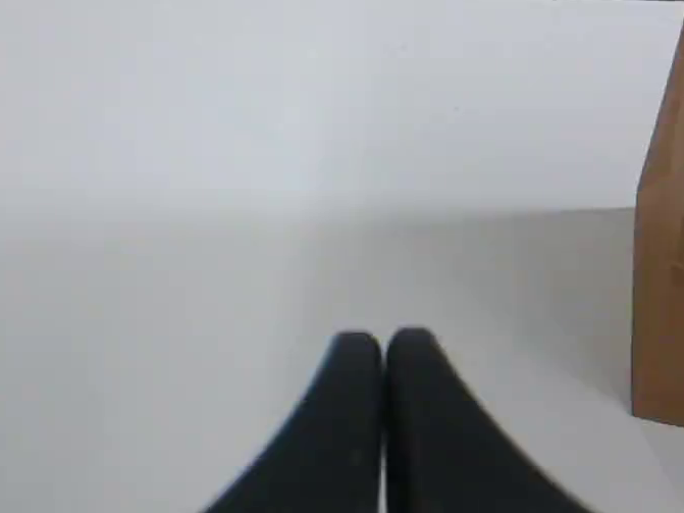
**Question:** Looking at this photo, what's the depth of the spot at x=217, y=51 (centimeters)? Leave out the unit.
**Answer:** 56

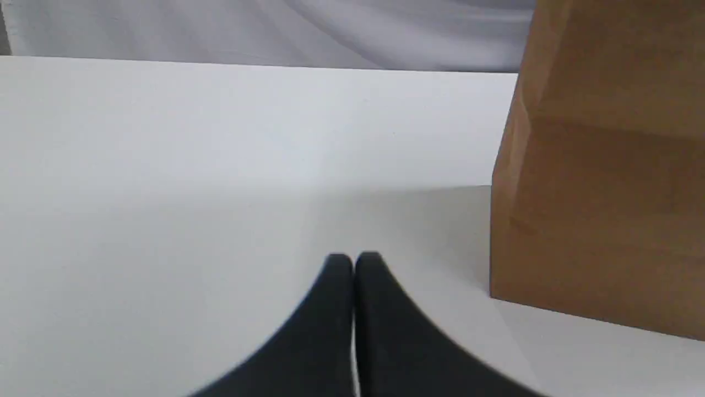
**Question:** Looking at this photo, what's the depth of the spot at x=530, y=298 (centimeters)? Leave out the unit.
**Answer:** 33

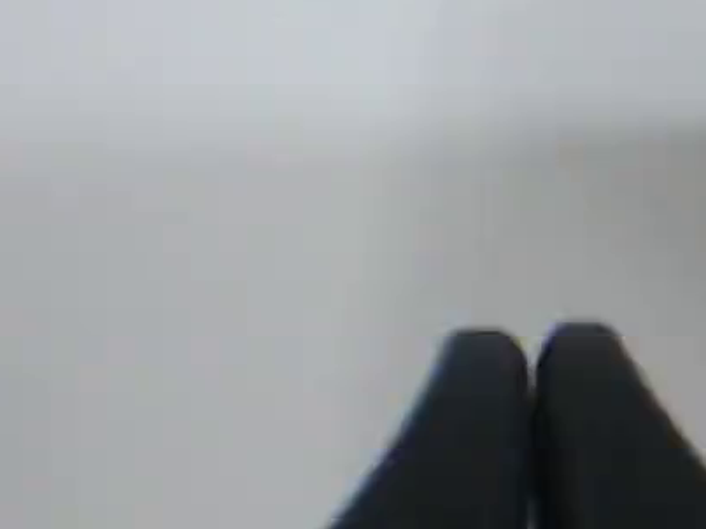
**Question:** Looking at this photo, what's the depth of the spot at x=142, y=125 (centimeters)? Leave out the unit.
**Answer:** 44

